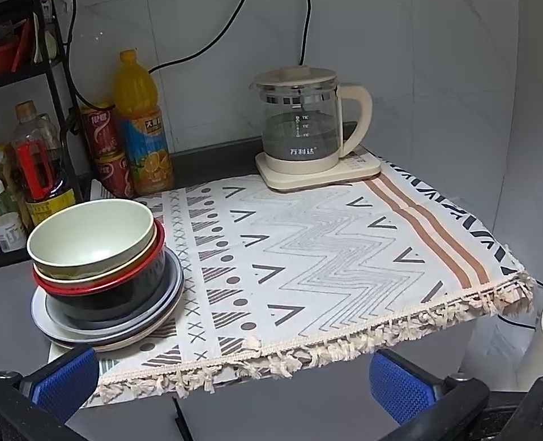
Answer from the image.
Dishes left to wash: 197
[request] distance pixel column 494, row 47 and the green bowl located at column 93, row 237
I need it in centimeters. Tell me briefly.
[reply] About 109.5 cm, straight-line.
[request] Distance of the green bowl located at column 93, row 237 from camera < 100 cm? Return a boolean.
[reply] True
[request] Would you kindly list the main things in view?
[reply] Kettle, bowls, plates, bottles, cans, tablecloth, rack, gripper fingers
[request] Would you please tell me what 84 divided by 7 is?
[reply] It's 12
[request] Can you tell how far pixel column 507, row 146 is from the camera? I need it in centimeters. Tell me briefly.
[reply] Its depth is about 116.2 cm.
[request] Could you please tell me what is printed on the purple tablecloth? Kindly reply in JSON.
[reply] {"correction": "The tablecloth is white or cream, not purple", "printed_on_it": "dark geometric shapes, zigzag lines and brown stripes"}
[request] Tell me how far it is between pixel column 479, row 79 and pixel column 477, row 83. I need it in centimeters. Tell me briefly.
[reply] 1.5 cm or so.
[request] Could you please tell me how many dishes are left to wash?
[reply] There are 197 dishes left to wash.
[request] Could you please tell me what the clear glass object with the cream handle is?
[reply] It is an electric glass kettle sitting on a cream base.
